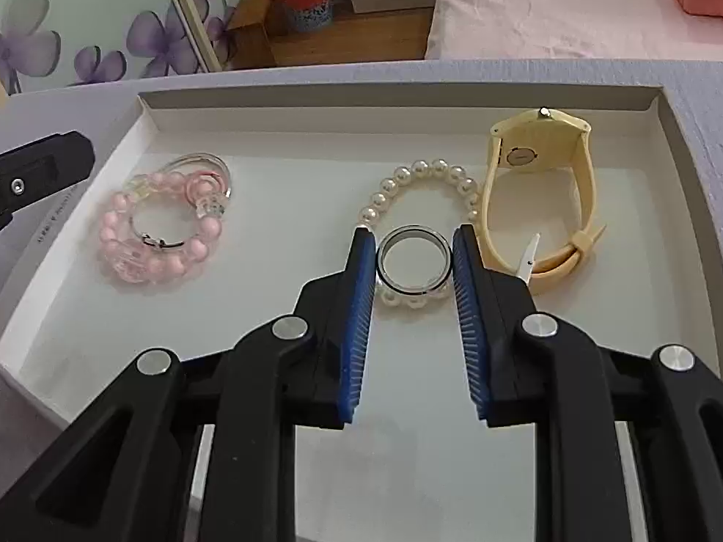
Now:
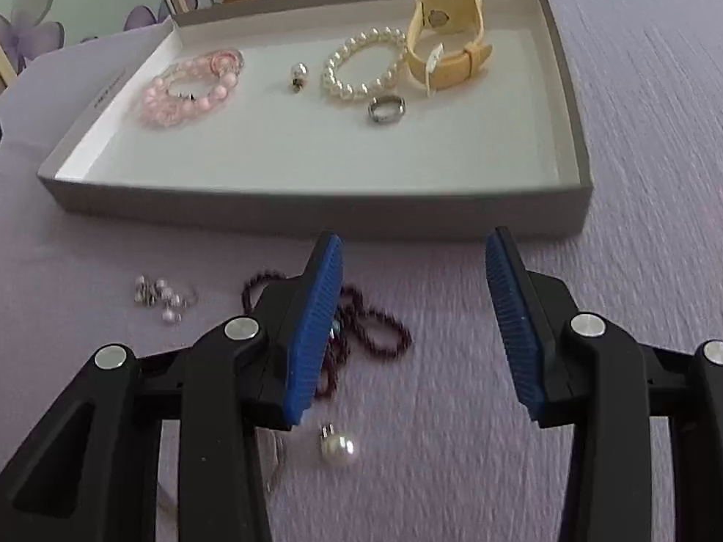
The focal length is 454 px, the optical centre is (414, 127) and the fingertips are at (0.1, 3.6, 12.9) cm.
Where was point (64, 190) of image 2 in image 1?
[7, 371]
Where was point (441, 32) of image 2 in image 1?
[521, 171]
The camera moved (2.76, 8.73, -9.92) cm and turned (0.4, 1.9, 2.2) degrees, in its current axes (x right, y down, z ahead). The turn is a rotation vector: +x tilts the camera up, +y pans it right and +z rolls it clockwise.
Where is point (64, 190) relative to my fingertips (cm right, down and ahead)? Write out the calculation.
Match in image 1: (7, 371)
Lens distortion: too large to triangulate
Depth ~ 21.9 cm
Right of the camera ~ -21.9 cm
Down from the camera ~ 4.0 cm
Offset = (right, down, depth) - fingertips = (-21.9, 4.0, 21.9) - (0.1, 3.6, 12.9) = (-22.0, 0.4, 9.0) cm
Between the fingers? no
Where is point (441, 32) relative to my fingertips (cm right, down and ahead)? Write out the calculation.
Match in image 1: (521, 171)
Lens distortion: small
Without the rotation = (521, 171) rotated by (-0.4, -1.9, -2.2) degrees = (507, 170)
Parallax in y = 170 - 32 = 138 px
Pixels from centre = 170 - 127 = 43 px
Depth = (focal length * move down - pixels from centre * move ahead) / parallax = (454 * 8.73 - 43 * (-9.92)) / 138 = (3963.42 - (-426.56)) / 138 = 4389.98 / 138 = 31.8 cm
Right of the camera = (x - centre x) * depth / focal length = (441 - 414) * 31.8 / 454 = 1.9 cm
Down from the camera = (y - centre y) * depth / focal length = (32 - 127) * 31.8 / 454 = -6.7 cm
Offset = (right, down, depth) - fingertips = (1.9, -6.7, 31.8) - (0.1, 3.6, 12.9) = (1.8, -10.3, 18.9) cm
Between the fingers? no
